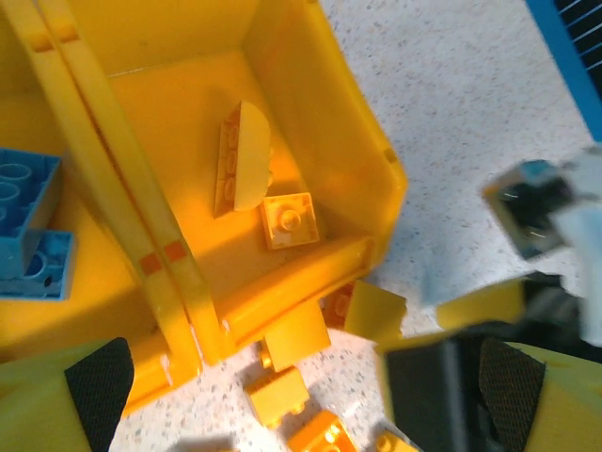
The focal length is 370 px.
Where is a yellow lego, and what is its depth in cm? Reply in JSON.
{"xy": [278, 395], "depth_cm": 20.6}
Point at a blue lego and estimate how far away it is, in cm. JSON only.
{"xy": [30, 176], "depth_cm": 16.6}
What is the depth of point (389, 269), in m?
0.266
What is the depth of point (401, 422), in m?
0.170
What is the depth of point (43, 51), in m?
0.130
